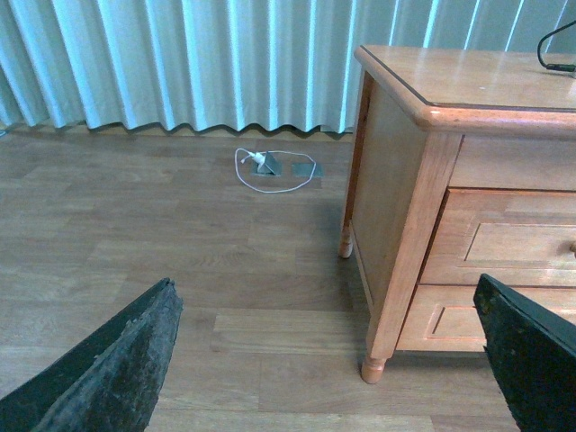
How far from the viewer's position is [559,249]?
454 mm

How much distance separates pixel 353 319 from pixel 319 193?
53.4 cm

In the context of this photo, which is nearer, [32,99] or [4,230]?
[4,230]

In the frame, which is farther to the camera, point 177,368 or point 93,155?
point 93,155

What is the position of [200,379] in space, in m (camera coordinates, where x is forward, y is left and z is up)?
(0.644, 0.157, -0.285)

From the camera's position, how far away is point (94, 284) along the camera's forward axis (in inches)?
32.94

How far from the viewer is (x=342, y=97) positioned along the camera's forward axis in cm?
147.6

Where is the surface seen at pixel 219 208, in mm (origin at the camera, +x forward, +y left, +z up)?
(1108, 211, 40)

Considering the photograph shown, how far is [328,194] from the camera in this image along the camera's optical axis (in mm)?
1207

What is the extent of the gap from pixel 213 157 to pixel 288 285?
0.744 metres

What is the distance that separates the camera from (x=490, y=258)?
462 mm

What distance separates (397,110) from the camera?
478 mm

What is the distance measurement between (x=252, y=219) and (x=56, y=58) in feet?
3.485

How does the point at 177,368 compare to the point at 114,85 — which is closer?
the point at 177,368

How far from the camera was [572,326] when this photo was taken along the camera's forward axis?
0.076 meters

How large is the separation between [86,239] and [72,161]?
52.1 centimetres

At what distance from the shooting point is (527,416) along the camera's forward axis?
0.080 meters
